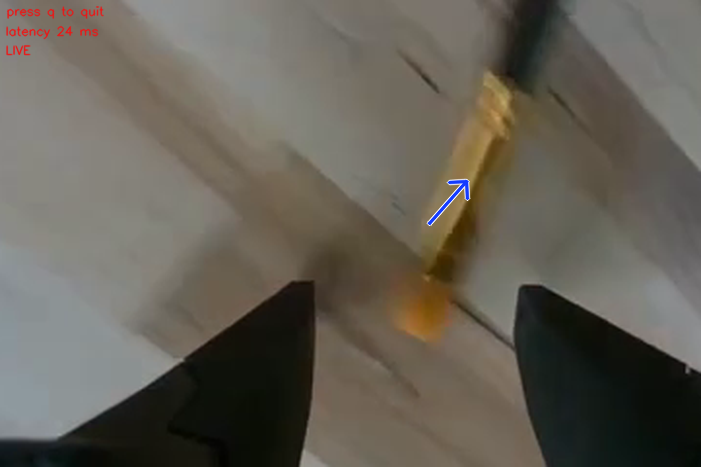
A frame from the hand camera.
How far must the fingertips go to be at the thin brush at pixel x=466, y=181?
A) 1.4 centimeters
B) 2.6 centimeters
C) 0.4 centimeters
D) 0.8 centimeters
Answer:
B
